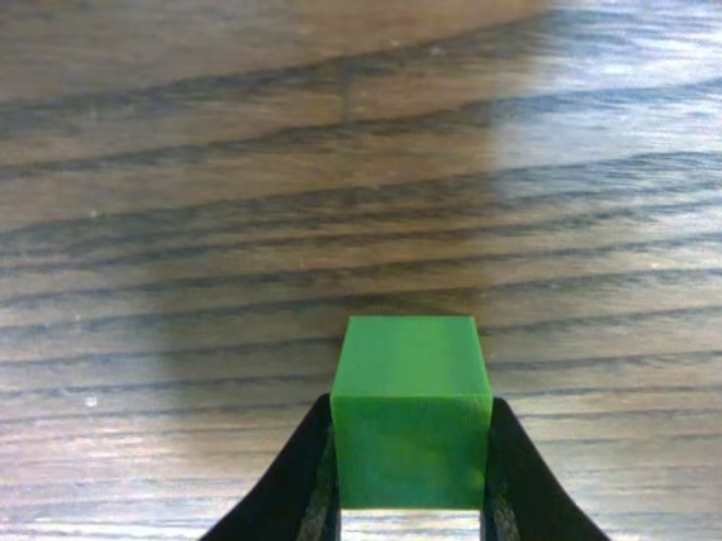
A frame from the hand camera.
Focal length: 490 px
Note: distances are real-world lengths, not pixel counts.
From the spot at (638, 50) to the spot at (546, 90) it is 0.6 inches.
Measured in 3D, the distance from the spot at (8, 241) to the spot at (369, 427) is 3.1 inches.
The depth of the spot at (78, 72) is 3.5 inches.
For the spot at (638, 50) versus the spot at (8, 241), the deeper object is the spot at (8, 241).
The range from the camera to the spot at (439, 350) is 3.6 inches.
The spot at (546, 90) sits 3.3 inches from the camera.
